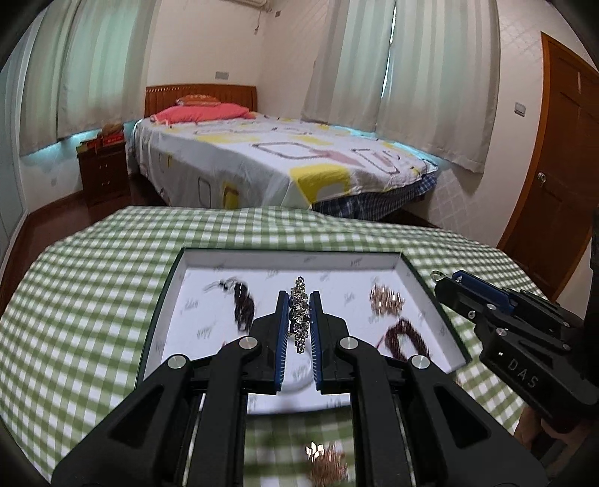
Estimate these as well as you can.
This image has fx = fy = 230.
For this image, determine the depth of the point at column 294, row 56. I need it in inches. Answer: approx. 74.7 inches
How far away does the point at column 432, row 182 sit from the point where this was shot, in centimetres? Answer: approx. 136.1 centimetres
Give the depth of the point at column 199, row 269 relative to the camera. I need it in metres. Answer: approx. 0.300 metres
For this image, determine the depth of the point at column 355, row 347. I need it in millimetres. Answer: approx. 76 millimetres
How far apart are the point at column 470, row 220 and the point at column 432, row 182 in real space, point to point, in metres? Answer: approx. 0.449 metres
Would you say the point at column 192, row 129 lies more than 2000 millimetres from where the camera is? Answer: no
